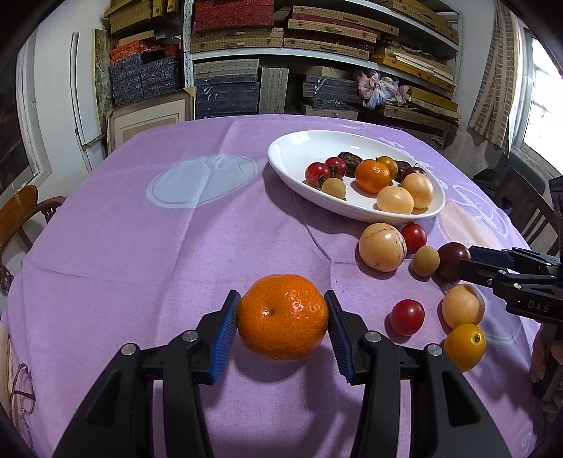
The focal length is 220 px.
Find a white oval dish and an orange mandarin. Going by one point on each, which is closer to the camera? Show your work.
White oval dish: pixel (282, 150), depth ≈ 29.4 cm
Orange mandarin: pixel (282, 317), depth ≈ 9.5 cm
Compare the depths: 9.5 < 29.4
Answer: orange mandarin
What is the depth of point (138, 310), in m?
0.140
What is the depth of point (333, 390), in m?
0.110
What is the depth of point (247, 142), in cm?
39.6
